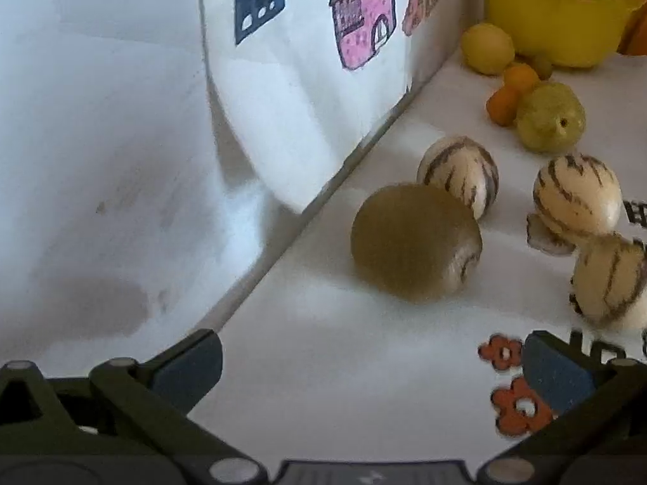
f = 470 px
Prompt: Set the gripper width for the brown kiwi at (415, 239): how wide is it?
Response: 58 millimetres

